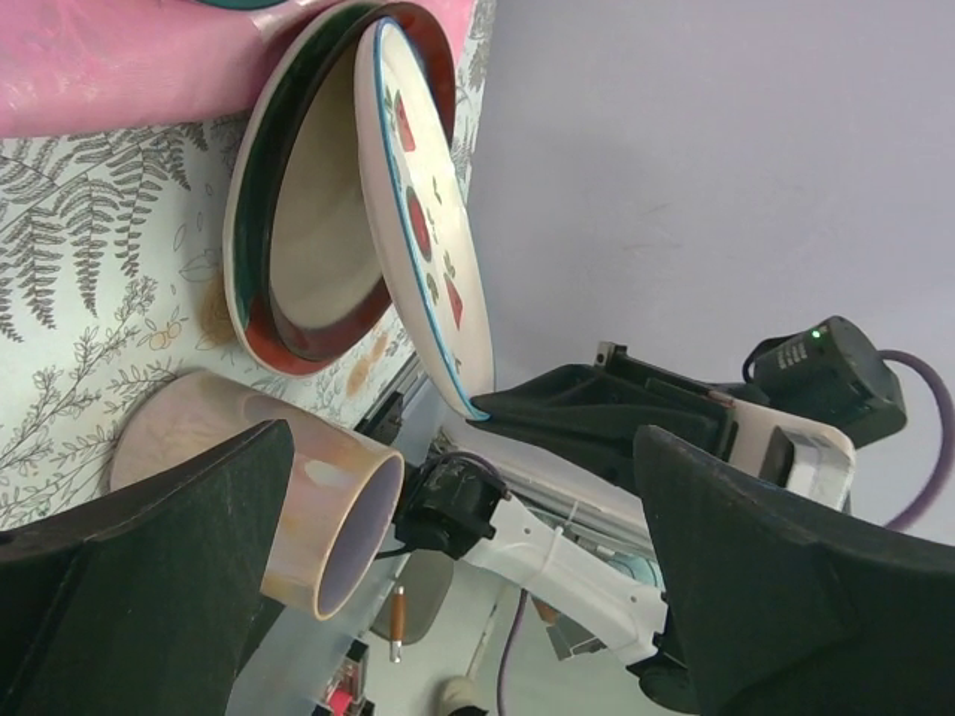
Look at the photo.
- gap fingertips the plate at x=445, y=264: 18.8 cm.
